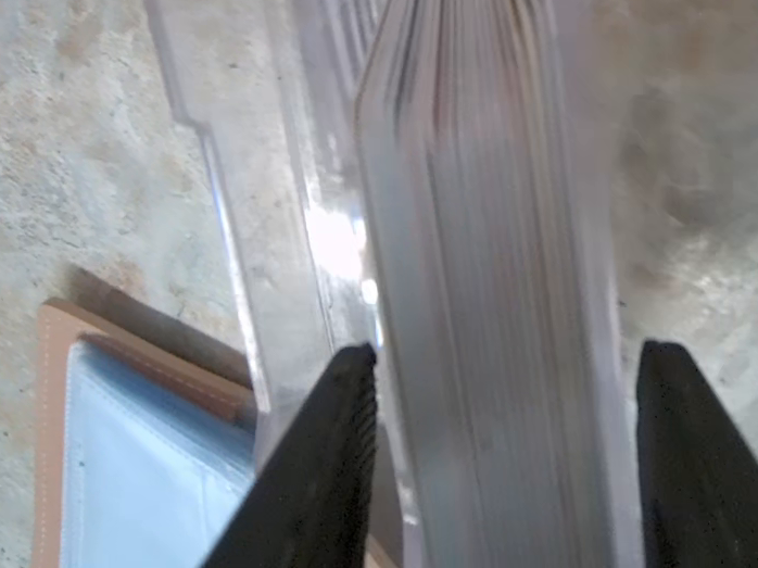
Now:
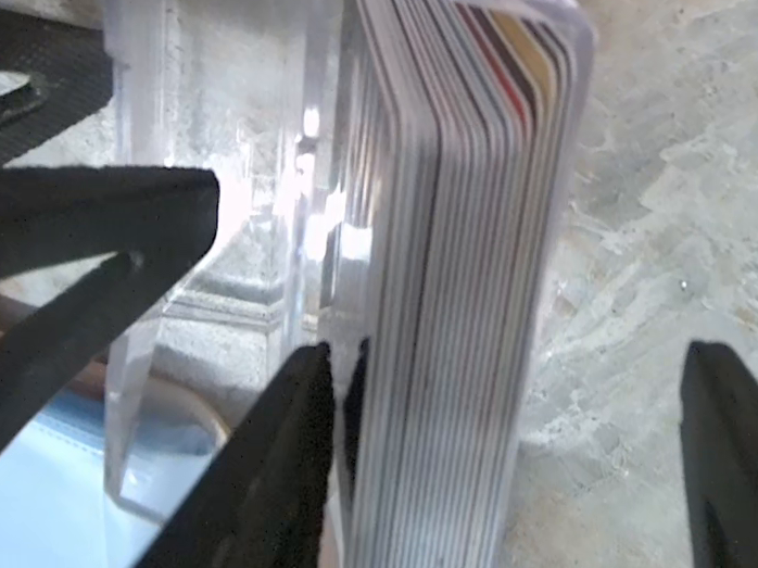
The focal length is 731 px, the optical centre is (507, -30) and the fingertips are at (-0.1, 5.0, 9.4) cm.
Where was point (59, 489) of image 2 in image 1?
[178, 498]
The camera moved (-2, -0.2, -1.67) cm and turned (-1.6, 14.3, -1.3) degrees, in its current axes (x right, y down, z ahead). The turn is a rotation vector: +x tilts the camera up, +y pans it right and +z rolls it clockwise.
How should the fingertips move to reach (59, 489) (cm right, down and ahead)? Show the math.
Match in image 1: (178, 498)
Lens distortion: small
Without the rotation = (178, 498) rotated by (1.6, -14.3, 1.3) degrees = (-79, 540)
Shift in x = -79 - 59 = -138 px
Pixels from centre = -79 - 507 = -586 px
Depth = (focal length * move right - pixels from centre * move ahead) / shift = (731 * (-2) - (-586) * (-1.67)) / (-138) = (-1462 - 978.62) / (-138) = -2440.62 / (-138) = 17.7 cm
Right of the camera: about -10.8 cm
Down from the camera: about 11.7 cm
Offset = (right, down, depth) - fingertips = (-10.8, 11.7, 17.7) - (-0.1, 5.0, 9.4) = (-10.7, 6.7, 8.3) cm
If I closed now, would that point be between the fingertips? no
